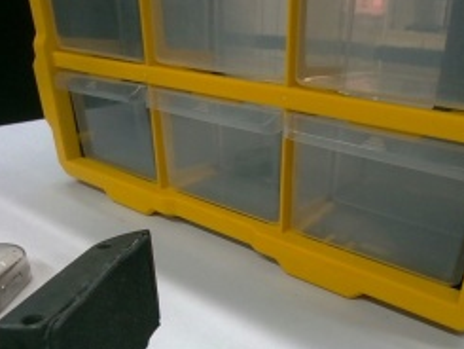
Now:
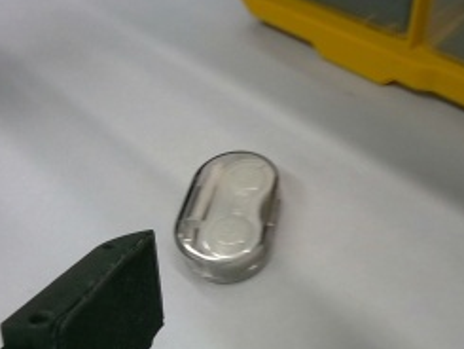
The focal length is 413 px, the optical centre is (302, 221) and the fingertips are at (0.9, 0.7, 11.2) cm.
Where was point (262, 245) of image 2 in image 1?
out of view
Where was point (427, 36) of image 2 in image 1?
[171, 181]
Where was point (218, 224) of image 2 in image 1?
out of view
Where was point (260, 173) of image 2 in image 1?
[11, 255]
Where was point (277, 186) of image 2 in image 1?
[19, 263]
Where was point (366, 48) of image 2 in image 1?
[134, 190]
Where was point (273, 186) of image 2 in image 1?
[16, 262]
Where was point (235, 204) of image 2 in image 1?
out of view
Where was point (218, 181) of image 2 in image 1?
out of view
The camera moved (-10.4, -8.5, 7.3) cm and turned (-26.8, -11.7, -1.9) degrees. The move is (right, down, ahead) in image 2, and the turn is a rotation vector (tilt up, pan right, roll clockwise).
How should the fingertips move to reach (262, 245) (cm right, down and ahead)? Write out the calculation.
Match in image 1: out of view, so can't triangulate
Depth ≈ 17.0 cm
Right of the camera = (x - centre x) · depth / focal length = (262 - 302) · 17.0 / 413 = -1.6 cm
Down from the camera = (y - centre y) · depth / focal length = (245 - 221) · 17.0 / 413 = 1.0 cm
Offset = (right, down, depth) - fingertips = (-1.6, 1.0, 17.0) - (0.9, 0.7, 11.2) = (-2.5, 0.3, 5.8) cm
Is that point where the fingertips would close? no
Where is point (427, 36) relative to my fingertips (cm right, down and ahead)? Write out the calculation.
Match in image 1: (171, 181)
Lens distortion: small
Without the rotation = (171, 181) rotated by (26.8, 11.7, 1.9) degrees = (251, -37)
Shift in x = 251 - 427 = -176 px
Pixels from centre = 251 - 302 = -51 px
Depth = (focal length · move right - pixels from centre · move ahead) / shift = (413 · (-10.4) - (-51) · 7.3) / (-176) = (-4295.2 - (-372.3)) / (-176) = -3922.9 / (-176) = 22.3 cm
Right of the camera = (x - centre x) · depth / focal length = (427 - 302) · 22.3 / 413 = 6.7 cm
Down from the camera = (y - centre y) · depth / focal length = (36 - 221) · 22.3 / 413 = -10.0 cm
Offset = (right, down, depth) - fingertips = (6.7, -10.0, 22.3) - (0.9, 0.7, 11.2) = (5.8, -10.7, 11.1) cm
Is that point where the fingertips would close? no
